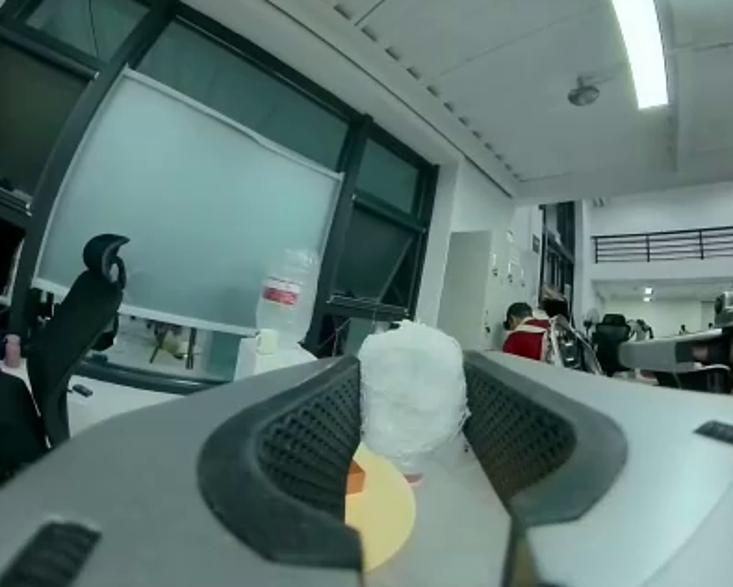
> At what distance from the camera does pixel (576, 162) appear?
224.5 centimetres.
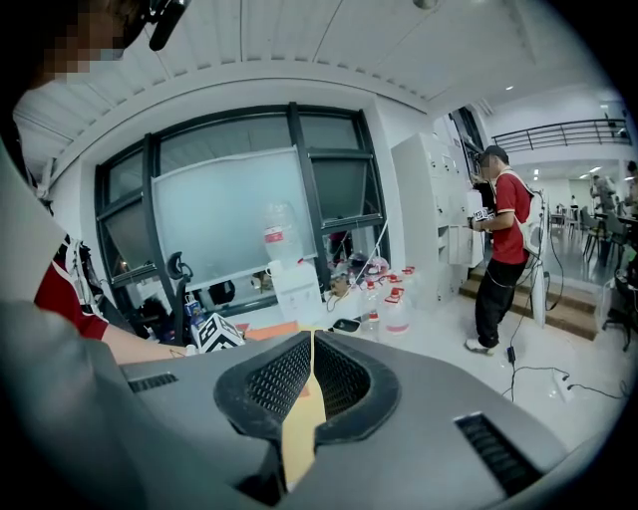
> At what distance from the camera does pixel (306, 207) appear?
157.5 centimetres.
